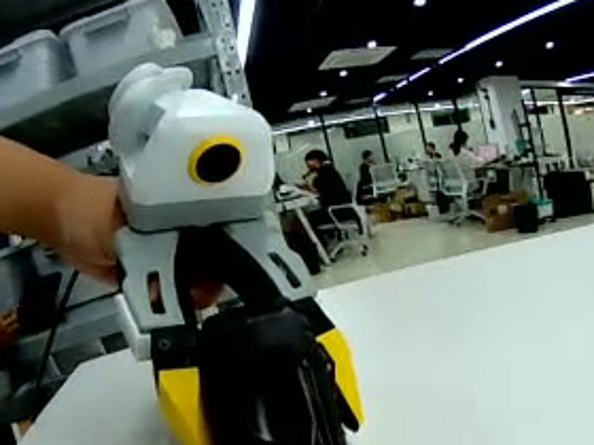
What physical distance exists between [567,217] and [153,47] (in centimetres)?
422.6

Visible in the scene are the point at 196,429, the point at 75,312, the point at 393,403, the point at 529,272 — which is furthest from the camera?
the point at 75,312

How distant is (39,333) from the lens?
94.5 centimetres

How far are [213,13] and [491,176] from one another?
14.454ft

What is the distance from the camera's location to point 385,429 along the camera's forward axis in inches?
8.05

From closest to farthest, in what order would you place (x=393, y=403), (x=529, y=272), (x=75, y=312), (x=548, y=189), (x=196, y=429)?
(x=196, y=429) → (x=393, y=403) → (x=529, y=272) → (x=75, y=312) → (x=548, y=189)

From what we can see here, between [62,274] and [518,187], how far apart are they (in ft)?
14.770

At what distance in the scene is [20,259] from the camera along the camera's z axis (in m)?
1.149

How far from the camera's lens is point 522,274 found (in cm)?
41.3

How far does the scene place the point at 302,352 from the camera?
0.478ft

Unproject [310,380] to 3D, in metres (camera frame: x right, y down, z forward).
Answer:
(0.004, 0.052, 0.143)

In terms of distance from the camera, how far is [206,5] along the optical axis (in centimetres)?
93.0

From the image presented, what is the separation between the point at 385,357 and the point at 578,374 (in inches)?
5.27

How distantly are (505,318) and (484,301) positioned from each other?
0.051 meters

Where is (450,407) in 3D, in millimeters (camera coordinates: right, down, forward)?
(80, 93, 207)

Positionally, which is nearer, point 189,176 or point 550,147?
point 189,176

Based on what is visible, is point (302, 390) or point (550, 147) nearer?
point (302, 390)

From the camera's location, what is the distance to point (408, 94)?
19.111 ft

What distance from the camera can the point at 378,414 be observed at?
0.722ft

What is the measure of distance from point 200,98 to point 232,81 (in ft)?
2.536

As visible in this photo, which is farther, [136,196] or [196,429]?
[136,196]

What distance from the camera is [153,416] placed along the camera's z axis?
281 mm

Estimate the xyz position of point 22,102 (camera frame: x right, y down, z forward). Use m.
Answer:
(-0.615, -0.315, 0.868)
